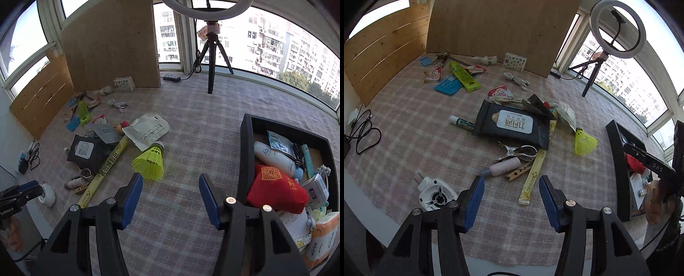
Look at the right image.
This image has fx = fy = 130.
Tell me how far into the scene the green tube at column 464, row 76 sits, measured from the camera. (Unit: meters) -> 0.315 m
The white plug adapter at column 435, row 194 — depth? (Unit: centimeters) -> 14.6 cm
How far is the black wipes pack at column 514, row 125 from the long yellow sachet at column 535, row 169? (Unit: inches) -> 3.6 in
